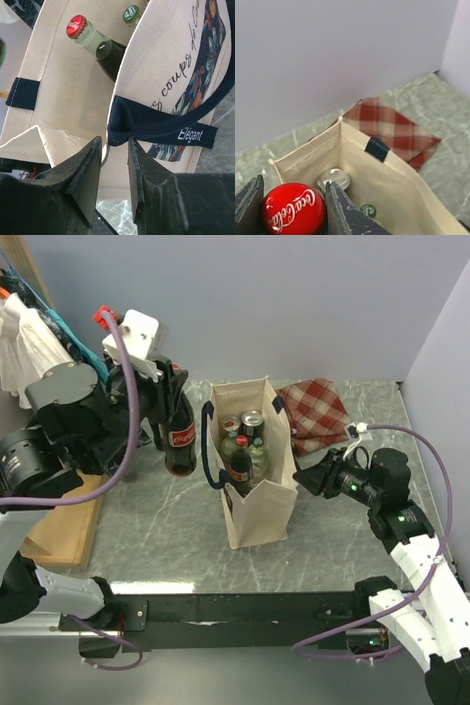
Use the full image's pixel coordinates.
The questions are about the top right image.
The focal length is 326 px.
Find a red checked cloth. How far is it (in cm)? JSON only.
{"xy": [393, 134], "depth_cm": 82.6}
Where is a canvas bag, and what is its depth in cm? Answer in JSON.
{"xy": [401, 196], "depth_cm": 53.8}
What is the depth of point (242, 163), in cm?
83.6
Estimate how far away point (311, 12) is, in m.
0.68
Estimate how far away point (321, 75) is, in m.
0.81
